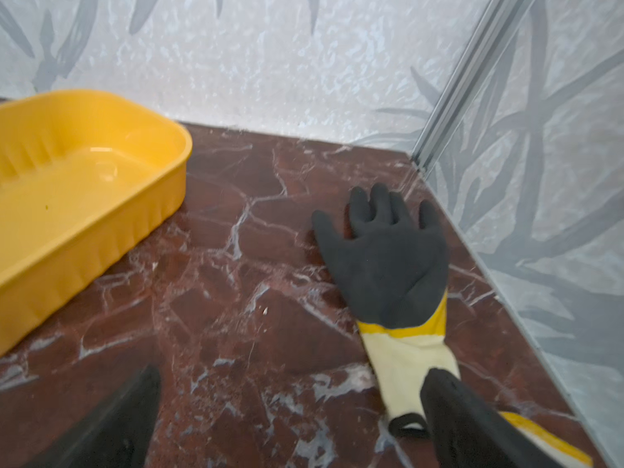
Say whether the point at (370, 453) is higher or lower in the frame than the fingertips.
lower
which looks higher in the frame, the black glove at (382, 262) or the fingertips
the black glove at (382, 262)
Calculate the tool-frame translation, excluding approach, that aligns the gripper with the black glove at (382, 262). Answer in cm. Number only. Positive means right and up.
[8.5, -6.1]
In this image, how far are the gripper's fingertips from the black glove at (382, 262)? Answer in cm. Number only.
18.6
